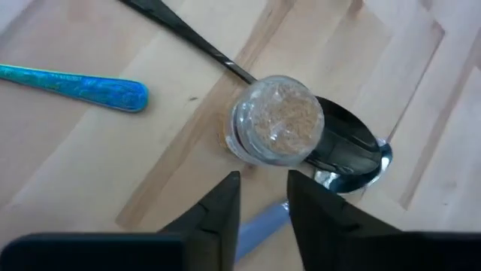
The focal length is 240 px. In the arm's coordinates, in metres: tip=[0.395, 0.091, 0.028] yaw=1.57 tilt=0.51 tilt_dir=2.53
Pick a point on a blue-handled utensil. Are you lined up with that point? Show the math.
Blue-handled utensil: at (76, 84)
Going straight down, the gripper lands at: (238, 173)
Error right in the picture ≈ -0.087 m
Error up in the picture ≈ 0.047 m
Picture right, in the arm's axes = (cos(yaw), sin(yaw)) = (cos(1.57), sin(1.57)) = (0.001, 1.000)
Picture up, in the arm's axes = (-sin(yaw), cos(yaw)) = (-1.000, 0.001)
Move = error right × picture right + error up × picture up = -0.087 × (0.001, 1.000) + 0.047 × (-1.000, 0.001) = (-0.047, -0.087) m
Target = tip + move = (0.395, 0.091) + (-0.047, -0.087) = (0.348, 0.004) m
Length of the move = √((-0.047)² + (-0.087)²) = 0.099 m
Lined up (within 0.02 m)? 0.099 ≥ 0.02, so no
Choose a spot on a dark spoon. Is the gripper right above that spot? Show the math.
Dark spoon: at (346, 147)
Going straight down, the gripper lands at: (238, 173)
Error right in the picture ≈ 0.063 m
Error up in the picture ≈ 0.015 m
Picture right, in the arm's axes = (cos(yaw), sin(yaw)) = (cos(1.57), sin(1.57)) = (0.001, 1.000)
Picture up, in the arm's axes = (-sin(yaw), cos(yaw)) = (-1.000, 0.001)
Move = error right × picture right + error up × picture up = 0.063 × (0.001, 1.000) + 0.015 × (-1.000, 0.001) = (-0.015, 0.063) m
Target = tip + move = (0.395, 0.091) + (-0.015, 0.063) = (0.380, 0.154) m
Length of the move = √((-0.015)² + 0.063²) = 0.065 m
Lined up (within 0.02 m)? 0.065 ≥ 0.02, so no
